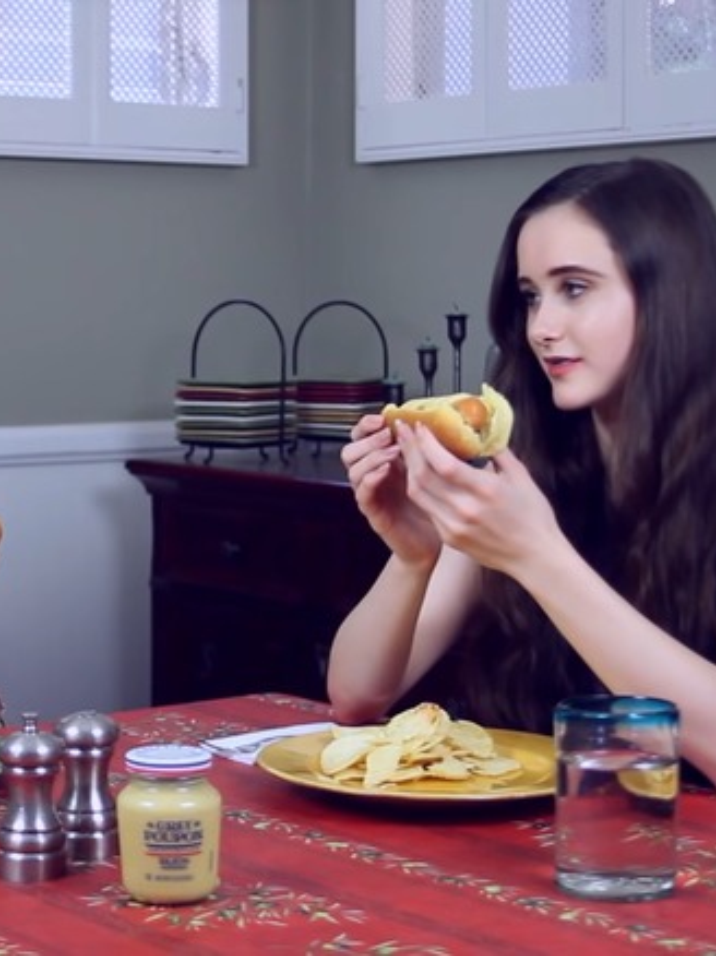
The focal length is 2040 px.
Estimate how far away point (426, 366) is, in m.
3.627
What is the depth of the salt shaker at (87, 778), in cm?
146.7
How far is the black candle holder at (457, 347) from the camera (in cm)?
362.7
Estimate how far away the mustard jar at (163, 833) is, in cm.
131.7
